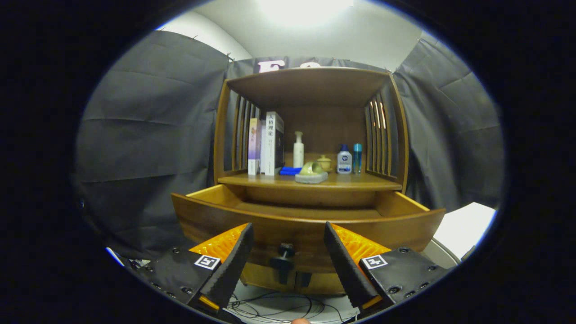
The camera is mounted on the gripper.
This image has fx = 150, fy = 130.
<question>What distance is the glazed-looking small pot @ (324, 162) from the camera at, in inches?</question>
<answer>I'd say 23.3 inches.</answer>
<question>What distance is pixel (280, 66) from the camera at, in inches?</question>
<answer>I'd say 49.3 inches.</answer>
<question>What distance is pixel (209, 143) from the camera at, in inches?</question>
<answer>I'd say 36.2 inches.</answer>
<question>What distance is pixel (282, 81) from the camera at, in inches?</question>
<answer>I'd say 16.9 inches.</answer>
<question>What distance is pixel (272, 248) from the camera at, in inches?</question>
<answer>I'd say 7.6 inches.</answer>
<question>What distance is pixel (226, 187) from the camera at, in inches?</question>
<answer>I'd say 16.5 inches.</answer>
